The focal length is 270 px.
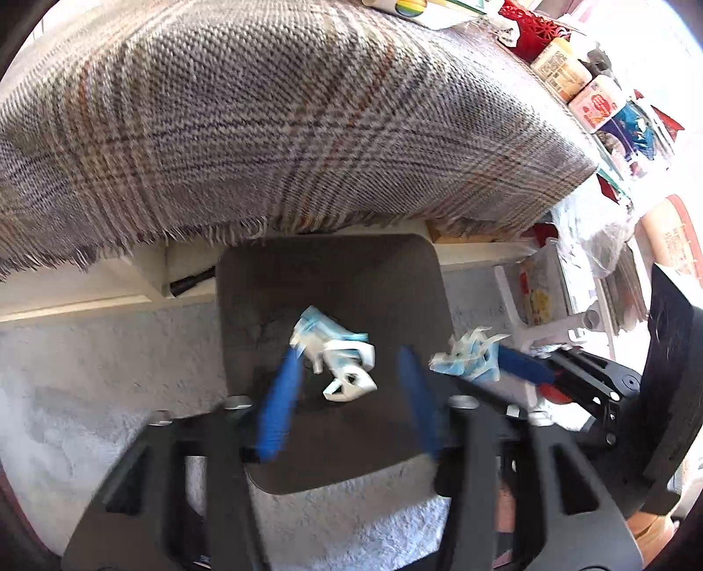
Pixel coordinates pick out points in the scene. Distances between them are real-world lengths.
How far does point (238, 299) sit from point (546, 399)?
0.733 meters

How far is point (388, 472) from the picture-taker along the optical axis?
37.5 centimetres

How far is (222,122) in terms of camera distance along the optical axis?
0.088 meters

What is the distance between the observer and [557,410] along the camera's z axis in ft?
1.730

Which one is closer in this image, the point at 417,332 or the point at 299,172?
the point at 299,172

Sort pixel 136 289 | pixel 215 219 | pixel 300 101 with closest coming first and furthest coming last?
pixel 300 101
pixel 215 219
pixel 136 289

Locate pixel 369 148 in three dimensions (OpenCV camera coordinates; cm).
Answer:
(0.9, -7.1, 13.0)

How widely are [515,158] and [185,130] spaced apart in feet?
0.662

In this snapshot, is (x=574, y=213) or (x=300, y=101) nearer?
(x=300, y=101)

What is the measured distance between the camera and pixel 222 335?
0.167m

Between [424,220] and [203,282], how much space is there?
302 millimetres

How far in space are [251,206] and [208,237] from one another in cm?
4.9

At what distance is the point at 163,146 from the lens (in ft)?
0.279

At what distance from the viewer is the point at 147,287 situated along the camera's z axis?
0.912 feet

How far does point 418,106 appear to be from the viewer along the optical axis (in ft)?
0.343

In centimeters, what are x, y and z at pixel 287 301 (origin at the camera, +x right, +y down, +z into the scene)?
(-4.7, 1.3, 19.0)

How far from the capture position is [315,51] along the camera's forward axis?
70 millimetres

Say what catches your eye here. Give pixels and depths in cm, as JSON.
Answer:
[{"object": "crumpled blue-white wrapper", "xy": [338, 356], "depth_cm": 12.9}, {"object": "dark bin", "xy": [334, 281], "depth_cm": 20.7}, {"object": "plaid cloth", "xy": [308, 132], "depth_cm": 10.9}]
